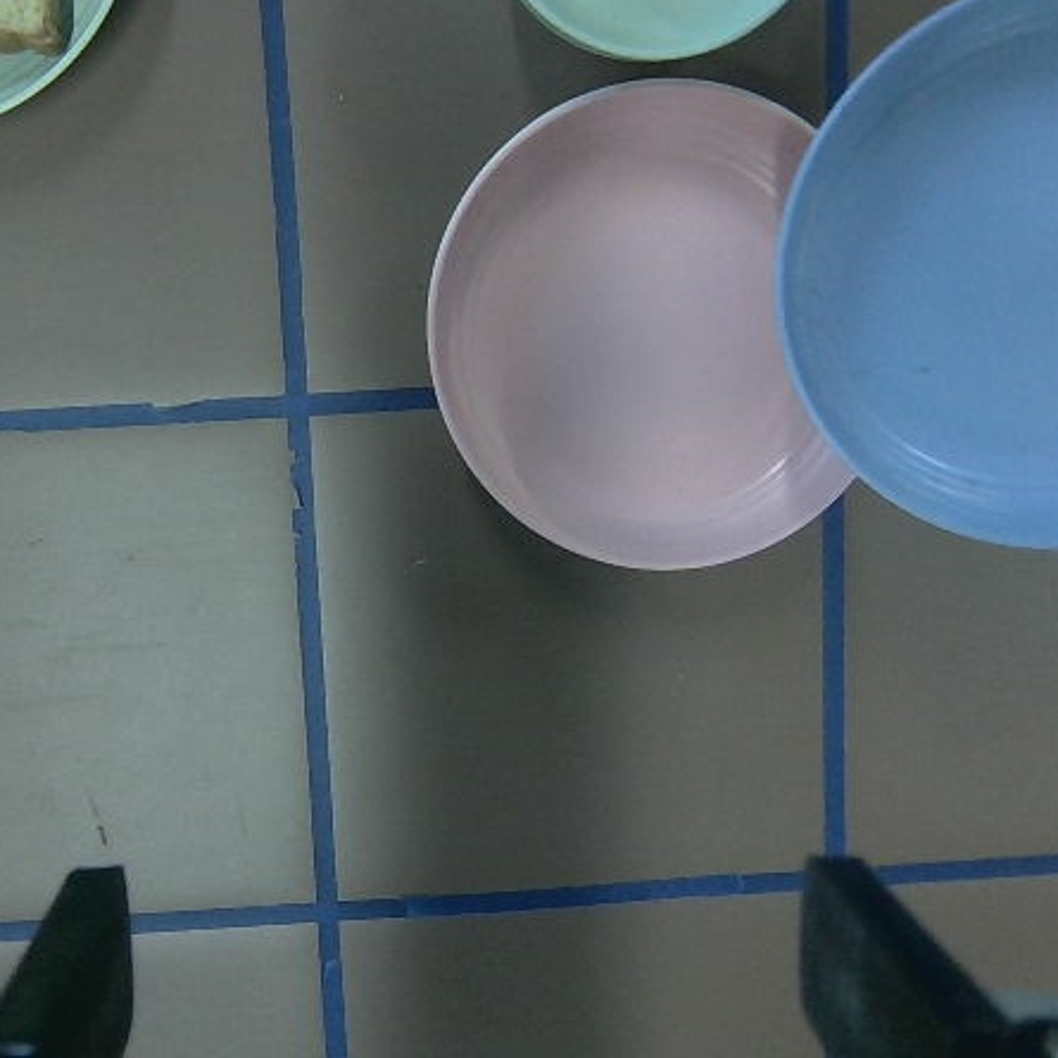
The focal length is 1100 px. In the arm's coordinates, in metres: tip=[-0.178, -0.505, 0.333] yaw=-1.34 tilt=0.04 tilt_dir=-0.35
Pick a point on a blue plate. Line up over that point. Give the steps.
Blue plate: at (954, 224)
Going straight down, the gripper lands at: (389, 558)
Offset right in the picture ≈ 0.191 m
Offset up in the picture ≈ 0.127 m
Picture right, in the arm's axes = (cos(yaw), sin(yaw)) = (cos(-1.34), sin(-1.34)) = (0.229, -0.973)
Picture up, in the arm's axes = (-sin(yaw), cos(yaw)) = (0.973, 0.229)
Move = offset right × picture right + offset up × picture up = 0.191 × (0.229, -0.973) + 0.127 × (0.973, 0.229) = (0.167, -0.157) m
Goal = tip + move = (-0.178, -0.505) + (0.167, -0.157) = (-0.011, -0.662) m
Length of the move = √(0.167² + (-0.157)²) = 0.229 m
Lined up to begin with (within 0.02 m)? 0.229 ≥ 0.02, so no
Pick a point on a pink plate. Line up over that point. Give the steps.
Pink plate: at (607, 357)
Going straight down, the gripper lands at: (389, 558)
Offset right in the picture ≈ 0.098 m
Offset up in the picture ≈ 0.088 m
Picture right, in the arm's axes = (cos(yaw), sin(yaw)) = (cos(-1.34), sin(-1.34)) = (0.229, -0.973)
Picture up, in the arm's axes = (-sin(yaw), cos(yaw)) = (0.973, 0.229)
Move = offset right × picture right + offset up × picture up = 0.098 × (0.229, -0.973) + 0.088 × (0.973, 0.229) = (0.108, -0.075) m
Goal = tip + move = (-0.178, -0.505) + (0.108, -0.075) = (-0.070, -0.580) m
Length of the move = √(0.108² + (-0.075)²) = 0.131 m
Lined up to begin with (within 0.02 m)? 0.131 ≥ 0.02, so no
